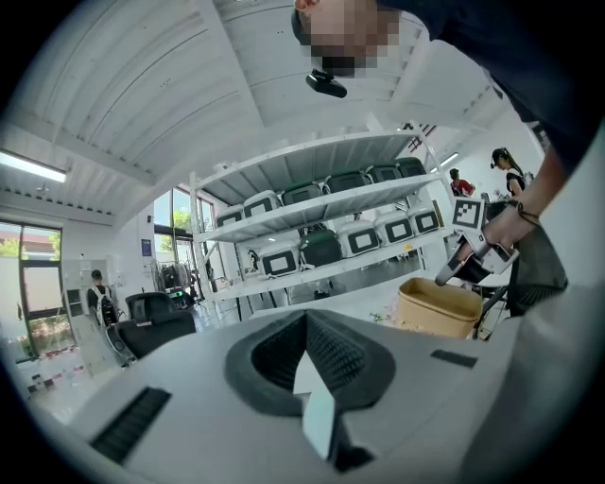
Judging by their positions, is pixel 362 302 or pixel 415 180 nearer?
pixel 415 180

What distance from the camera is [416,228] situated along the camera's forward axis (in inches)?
37.31

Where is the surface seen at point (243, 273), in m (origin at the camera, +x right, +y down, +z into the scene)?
(-0.631, 0.350, 1.398)

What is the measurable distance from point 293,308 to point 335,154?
1.425 metres

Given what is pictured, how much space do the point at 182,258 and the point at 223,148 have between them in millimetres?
4374

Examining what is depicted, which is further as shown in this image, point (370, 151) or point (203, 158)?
point (203, 158)

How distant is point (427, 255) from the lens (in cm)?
126.9

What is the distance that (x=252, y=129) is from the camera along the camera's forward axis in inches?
56.94

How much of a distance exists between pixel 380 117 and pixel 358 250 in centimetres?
177.5

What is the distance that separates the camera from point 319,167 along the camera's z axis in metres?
1.227

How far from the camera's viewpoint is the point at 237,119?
133.3 cm

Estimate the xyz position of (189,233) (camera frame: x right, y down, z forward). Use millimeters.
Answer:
(-4317, -235, 4530)

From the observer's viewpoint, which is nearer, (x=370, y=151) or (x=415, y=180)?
(x=415, y=180)

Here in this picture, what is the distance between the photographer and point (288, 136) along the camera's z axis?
59.01 inches

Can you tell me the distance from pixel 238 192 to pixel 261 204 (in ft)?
1.471

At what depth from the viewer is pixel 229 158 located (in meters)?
1.528

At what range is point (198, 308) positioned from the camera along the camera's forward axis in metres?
3.541

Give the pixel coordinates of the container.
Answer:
[440, 306]
